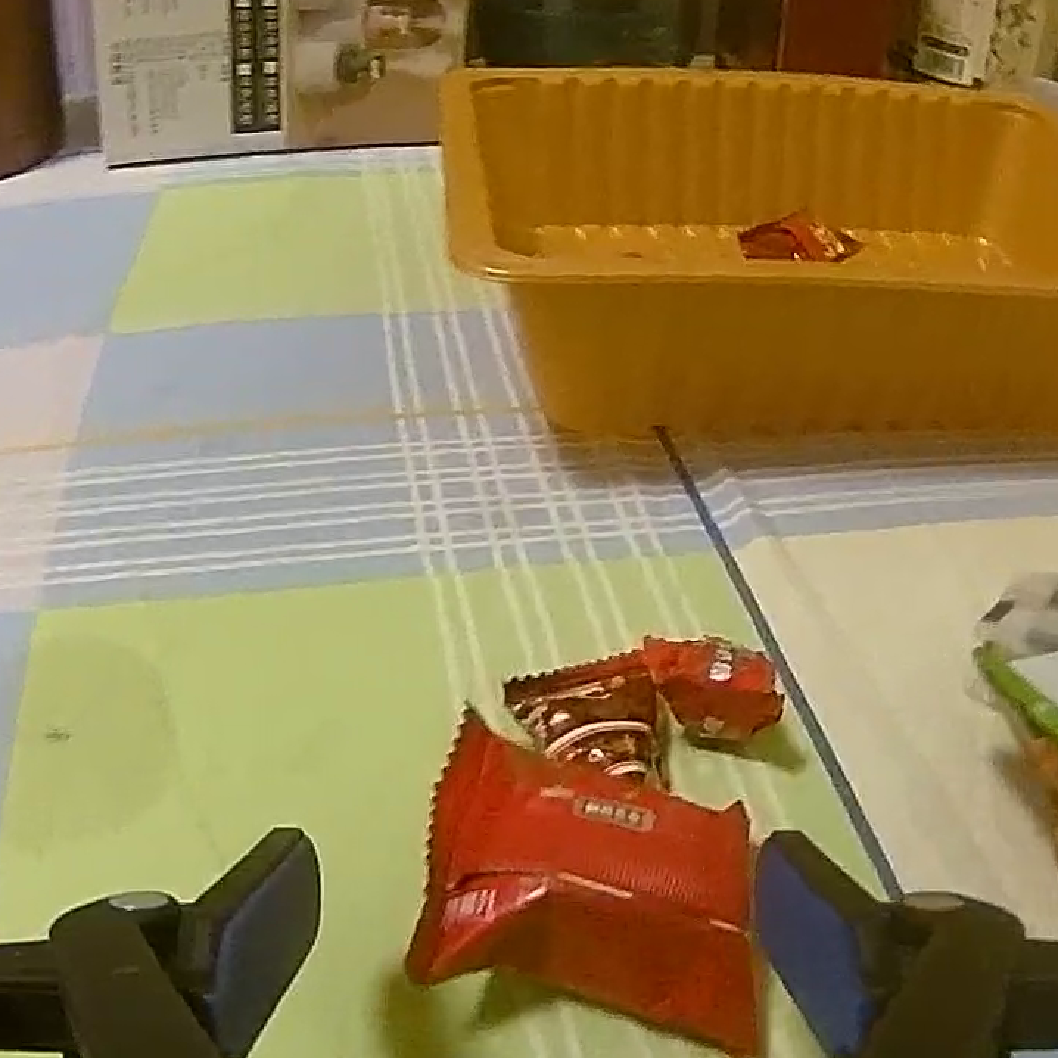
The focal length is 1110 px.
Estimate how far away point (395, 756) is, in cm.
22.7
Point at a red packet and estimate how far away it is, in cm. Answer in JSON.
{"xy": [584, 904], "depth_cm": 16.8}
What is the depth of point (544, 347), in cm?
29.2
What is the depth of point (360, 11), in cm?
47.0
